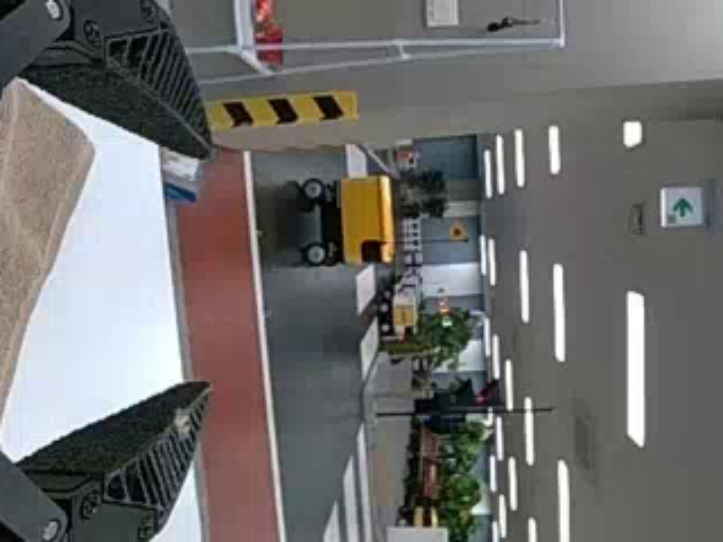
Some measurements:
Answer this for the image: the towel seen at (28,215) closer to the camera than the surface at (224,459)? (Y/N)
Y
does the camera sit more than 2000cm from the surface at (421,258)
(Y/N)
N
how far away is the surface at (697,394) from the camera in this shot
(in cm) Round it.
It's 294cm away.
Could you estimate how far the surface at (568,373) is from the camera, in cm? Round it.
It's roughly 602cm from the lens.
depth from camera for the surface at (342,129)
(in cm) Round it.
Somewhere near 238cm.
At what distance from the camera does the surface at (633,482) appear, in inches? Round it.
The surface at (633,482) sits about 160in away.
